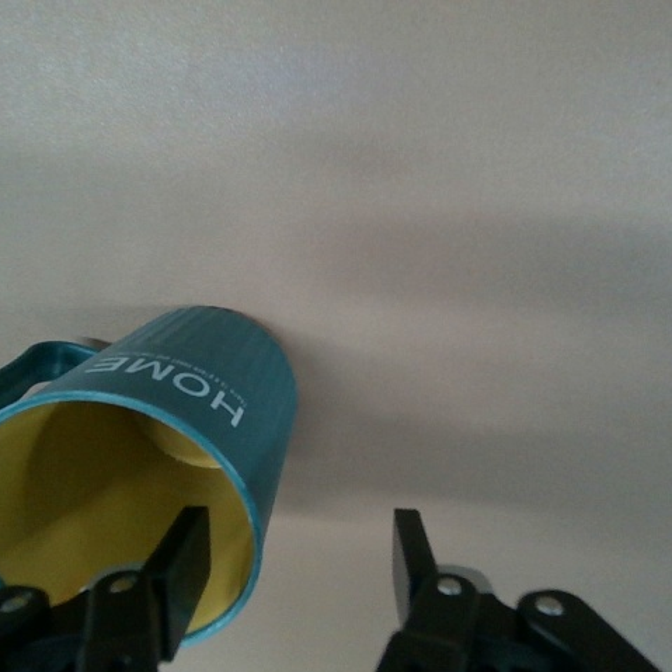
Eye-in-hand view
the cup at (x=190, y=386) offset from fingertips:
2.9 cm to the left, 4.9 cm up, 1.4 cm back
